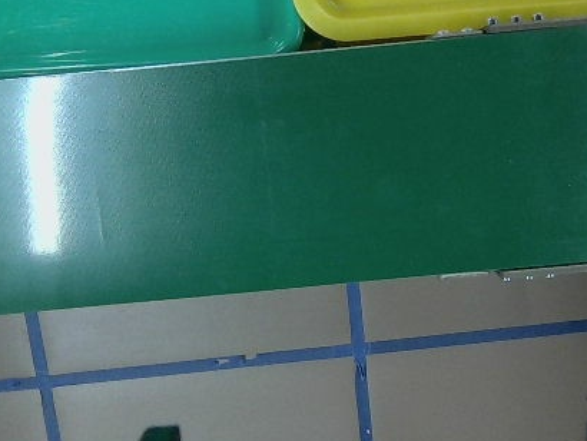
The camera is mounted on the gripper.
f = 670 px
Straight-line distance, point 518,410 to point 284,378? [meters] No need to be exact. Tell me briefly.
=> Around 0.19 meters, point to point.
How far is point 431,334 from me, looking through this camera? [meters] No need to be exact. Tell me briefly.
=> It's about 0.51 meters away.
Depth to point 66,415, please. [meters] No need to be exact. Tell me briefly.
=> Its depth is about 0.54 meters.
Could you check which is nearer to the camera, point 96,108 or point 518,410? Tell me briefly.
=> That's point 96,108.
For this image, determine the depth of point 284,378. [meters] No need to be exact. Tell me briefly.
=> 0.53 meters, roughly.
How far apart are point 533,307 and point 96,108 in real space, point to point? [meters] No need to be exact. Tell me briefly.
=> Around 0.35 meters.
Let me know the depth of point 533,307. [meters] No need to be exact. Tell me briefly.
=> I'd estimate 0.51 meters.
